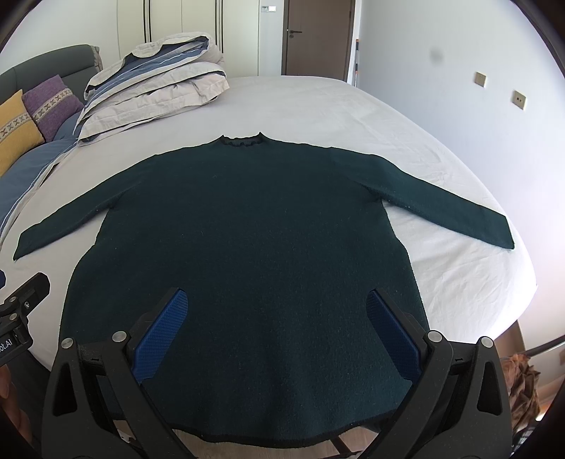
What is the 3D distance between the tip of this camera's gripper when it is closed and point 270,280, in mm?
130

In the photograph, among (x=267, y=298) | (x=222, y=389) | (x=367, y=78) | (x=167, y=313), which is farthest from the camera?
(x=367, y=78)

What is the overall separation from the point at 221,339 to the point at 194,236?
0.15 metres

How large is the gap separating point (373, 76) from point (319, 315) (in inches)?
108.35

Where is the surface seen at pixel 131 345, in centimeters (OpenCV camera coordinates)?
(-5.9, 4.8, 6.0)

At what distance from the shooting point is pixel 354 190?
1.259 ft

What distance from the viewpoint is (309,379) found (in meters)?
0.18

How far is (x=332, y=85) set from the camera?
1071mm

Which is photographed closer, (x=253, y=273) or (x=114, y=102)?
(x=253, y=273)

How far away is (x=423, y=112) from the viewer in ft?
4.44

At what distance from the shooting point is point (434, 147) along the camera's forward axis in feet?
1.86

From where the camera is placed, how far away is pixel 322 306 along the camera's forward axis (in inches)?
9.25

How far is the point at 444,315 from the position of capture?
8.64 inches

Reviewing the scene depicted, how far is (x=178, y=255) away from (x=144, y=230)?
8.6 centimetres

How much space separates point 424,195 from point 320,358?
1.254ft

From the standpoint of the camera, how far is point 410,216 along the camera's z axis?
34.4cm

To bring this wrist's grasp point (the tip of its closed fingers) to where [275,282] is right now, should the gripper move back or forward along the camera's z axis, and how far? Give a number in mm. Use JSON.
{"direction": "forward", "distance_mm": 123}

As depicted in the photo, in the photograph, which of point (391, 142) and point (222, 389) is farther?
point (391, 142)

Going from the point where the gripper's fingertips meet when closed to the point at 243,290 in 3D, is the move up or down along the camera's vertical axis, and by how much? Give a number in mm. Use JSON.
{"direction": "down", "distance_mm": 40}

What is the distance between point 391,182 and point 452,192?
0.18 metres

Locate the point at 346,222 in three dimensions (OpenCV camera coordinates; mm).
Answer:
(101, -2, 328)

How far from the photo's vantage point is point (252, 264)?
0.27m

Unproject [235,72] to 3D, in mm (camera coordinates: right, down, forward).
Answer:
(-499, -1614, 1854)

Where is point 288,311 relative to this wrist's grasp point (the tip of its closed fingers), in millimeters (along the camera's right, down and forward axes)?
(6, 62, 98)

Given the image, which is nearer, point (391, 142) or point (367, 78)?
point (391, 142)

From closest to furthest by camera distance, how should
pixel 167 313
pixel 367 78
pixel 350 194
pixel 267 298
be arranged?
pixel 167 313 → pixel 267 298 → pixel 350 194 → pixel 367 78

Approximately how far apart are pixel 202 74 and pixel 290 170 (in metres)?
0.63
